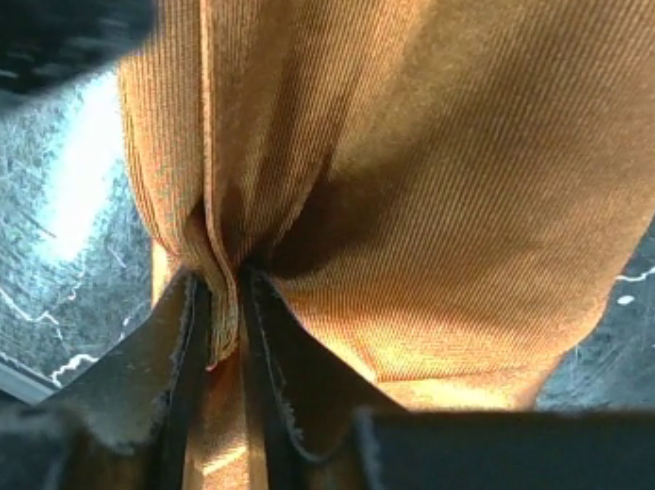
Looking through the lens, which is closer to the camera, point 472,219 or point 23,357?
point 472,219

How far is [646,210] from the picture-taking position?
11.9 centimetres

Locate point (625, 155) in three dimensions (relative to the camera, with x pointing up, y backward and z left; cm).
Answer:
(1.3, -11.2, -4.3)

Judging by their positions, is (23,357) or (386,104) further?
(23,357)

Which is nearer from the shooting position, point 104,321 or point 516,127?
point 516,127

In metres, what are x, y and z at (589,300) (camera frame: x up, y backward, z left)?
(-0.009, -0.130, -0.043)

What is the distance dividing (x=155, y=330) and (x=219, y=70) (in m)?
0.041

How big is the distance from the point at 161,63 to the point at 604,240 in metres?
0.075

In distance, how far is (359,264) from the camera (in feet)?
0.433

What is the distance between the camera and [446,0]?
10.5 cm

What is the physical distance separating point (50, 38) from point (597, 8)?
74 millimetres

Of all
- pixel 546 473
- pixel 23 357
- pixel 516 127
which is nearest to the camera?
pixel 546 473

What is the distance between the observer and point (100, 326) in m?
0.184

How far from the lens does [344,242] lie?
132 mm

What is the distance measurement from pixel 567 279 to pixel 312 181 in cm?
4.5

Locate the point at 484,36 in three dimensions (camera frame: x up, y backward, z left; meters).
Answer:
(0.030, -0.106, -0.022)

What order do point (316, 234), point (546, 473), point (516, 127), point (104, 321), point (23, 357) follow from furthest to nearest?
point (23, 357) > point (104, 321) > point (316, 234) > point (516, 127) > point (546, 473)

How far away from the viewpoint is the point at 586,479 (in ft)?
0.111

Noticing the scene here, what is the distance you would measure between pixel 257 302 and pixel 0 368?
0.430 ft

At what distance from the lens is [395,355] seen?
141mm

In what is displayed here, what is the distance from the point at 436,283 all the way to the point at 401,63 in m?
0.039

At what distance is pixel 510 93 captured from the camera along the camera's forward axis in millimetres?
109

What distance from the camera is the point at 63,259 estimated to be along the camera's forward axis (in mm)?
169
